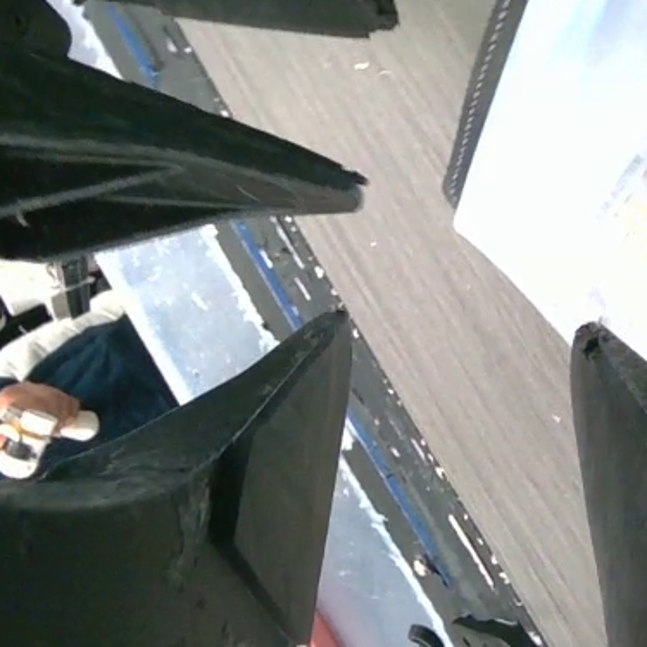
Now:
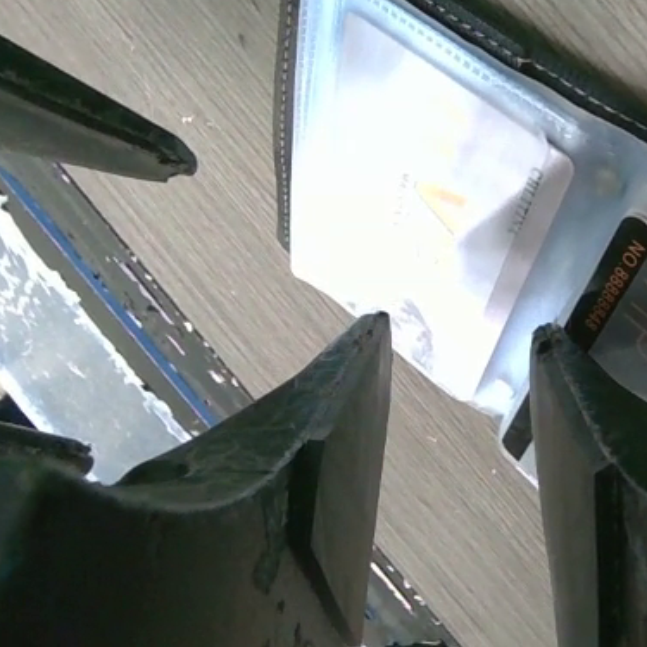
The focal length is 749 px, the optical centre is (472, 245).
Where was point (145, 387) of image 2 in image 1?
[264, 326]
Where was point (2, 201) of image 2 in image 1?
hidden
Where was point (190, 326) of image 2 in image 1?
[321, 273]
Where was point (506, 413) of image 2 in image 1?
out of view
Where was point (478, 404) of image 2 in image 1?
hidden
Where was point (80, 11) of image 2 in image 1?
out of view
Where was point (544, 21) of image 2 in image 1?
out of view
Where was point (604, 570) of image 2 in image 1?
on the gripper
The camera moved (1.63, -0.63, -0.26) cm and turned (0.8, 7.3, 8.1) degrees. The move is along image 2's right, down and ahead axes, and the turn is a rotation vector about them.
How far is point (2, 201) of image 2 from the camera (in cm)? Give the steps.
In image 1: hidden, so can't triangulate
Estimated depth: about 37.8 cm
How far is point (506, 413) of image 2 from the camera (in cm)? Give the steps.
In image 1: out of view, so can't triangulate
Estimated depth: about 17.8 cm
